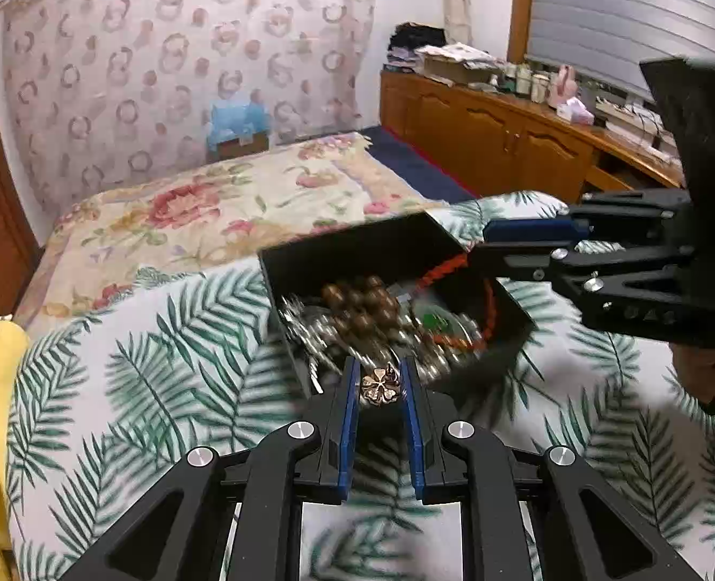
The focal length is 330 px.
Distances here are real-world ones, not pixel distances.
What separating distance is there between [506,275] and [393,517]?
0.14 m

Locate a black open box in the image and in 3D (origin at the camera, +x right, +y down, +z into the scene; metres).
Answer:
(360, 242), at (0.002, -0.034, 0.234)

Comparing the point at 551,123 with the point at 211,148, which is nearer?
the point at 551,123

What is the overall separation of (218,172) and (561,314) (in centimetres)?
119.6

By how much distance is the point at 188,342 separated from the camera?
0.22m

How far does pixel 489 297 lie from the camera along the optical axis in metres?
0.19

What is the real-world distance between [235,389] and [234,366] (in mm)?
18

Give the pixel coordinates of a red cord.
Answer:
(451, 263)

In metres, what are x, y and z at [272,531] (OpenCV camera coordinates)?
(-0.016, 0.043, 0.046)

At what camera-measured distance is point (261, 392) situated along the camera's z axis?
19.7 centimetres

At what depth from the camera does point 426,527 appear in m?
0.14

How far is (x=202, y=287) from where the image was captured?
0.26 metres

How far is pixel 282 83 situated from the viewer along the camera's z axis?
1.66 metres

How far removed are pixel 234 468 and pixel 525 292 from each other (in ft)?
0.86

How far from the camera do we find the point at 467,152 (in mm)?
1514

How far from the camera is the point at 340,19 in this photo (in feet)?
4.87

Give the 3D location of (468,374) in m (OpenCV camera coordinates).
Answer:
(0.056, 0.043, 0.158)

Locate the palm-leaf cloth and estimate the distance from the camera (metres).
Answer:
[156, 349], 0.217 metres

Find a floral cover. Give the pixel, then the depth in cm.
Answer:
(210,210), 91.4 cm

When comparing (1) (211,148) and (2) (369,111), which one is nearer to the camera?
(1) (211,148)

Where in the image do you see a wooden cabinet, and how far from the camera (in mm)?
[500,134], 1291 mm

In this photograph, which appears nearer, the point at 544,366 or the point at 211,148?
the point at 544,366
